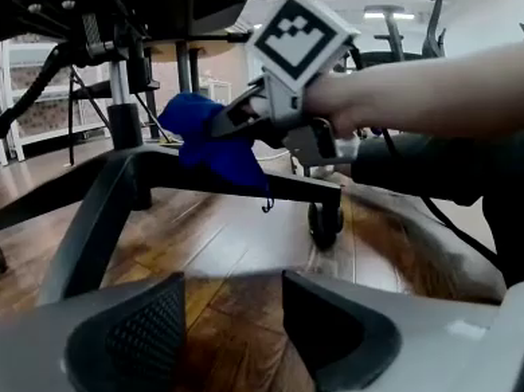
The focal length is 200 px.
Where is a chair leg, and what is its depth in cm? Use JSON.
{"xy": [75, 271], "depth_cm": 12.2}
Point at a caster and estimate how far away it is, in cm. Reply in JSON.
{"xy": [327, 220], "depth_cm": 30.3}
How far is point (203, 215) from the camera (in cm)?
42.9
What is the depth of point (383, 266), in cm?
24.4
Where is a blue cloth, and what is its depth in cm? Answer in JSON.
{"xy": [186, 116], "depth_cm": 23.5}
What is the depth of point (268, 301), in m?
0.222
